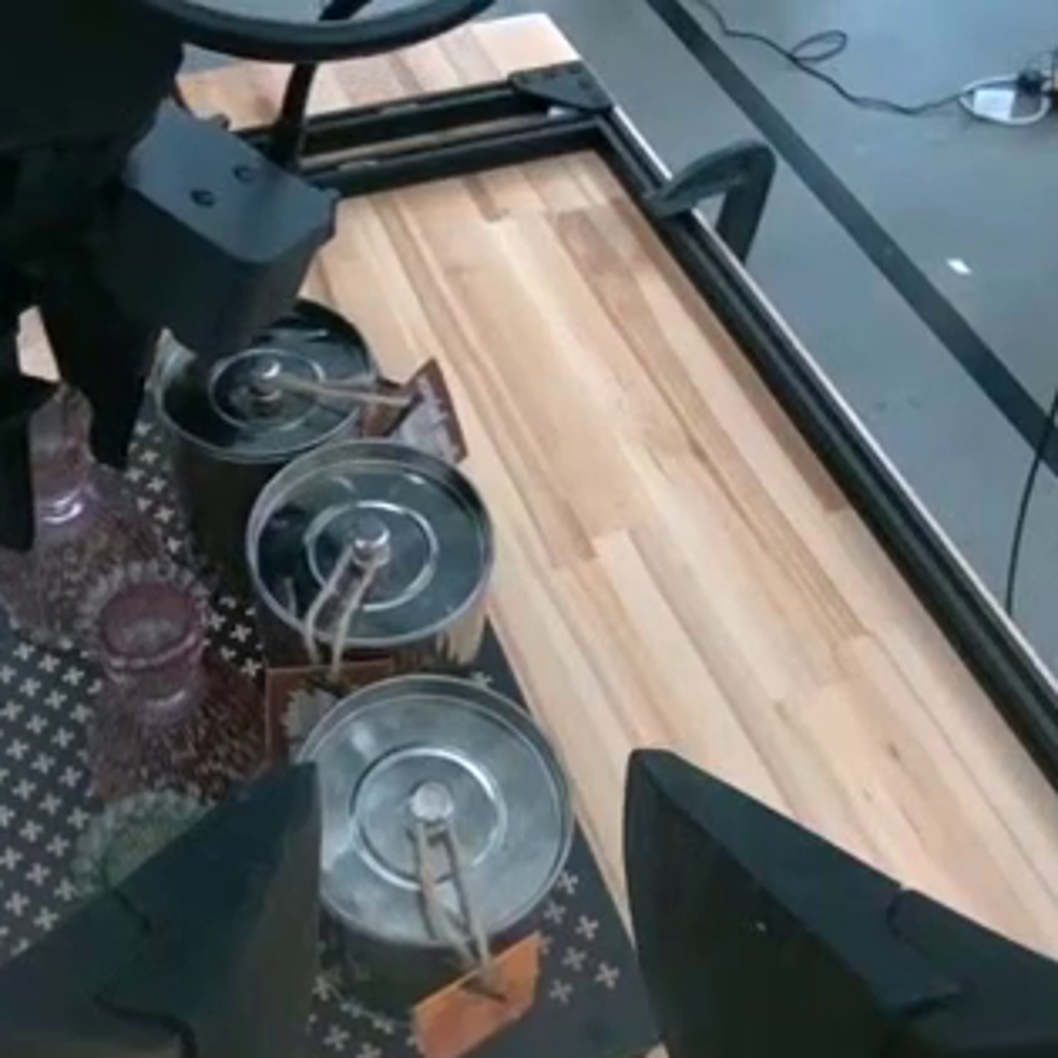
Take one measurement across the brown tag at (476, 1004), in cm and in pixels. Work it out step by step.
Real size ≈ 3.7 cm
Opposite edges: (419, 1045), (538, 962)
Apparent size = √((538 − 419)² + (1045 − 962)²) = 145 px
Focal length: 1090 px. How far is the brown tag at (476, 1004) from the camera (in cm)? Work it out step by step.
Depth = focal length × real size ÷ apparent size = 1090 × 3.7 ÷ 145 = 27.8 cm
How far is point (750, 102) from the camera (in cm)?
232.5
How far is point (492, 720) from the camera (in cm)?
30.1
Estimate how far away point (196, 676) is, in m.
0.341
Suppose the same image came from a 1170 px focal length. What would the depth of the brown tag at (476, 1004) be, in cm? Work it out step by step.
Depth = focal length × real size ÷ apparent size = 1170 × 3.7 ÷ 145 = 29.9 cm
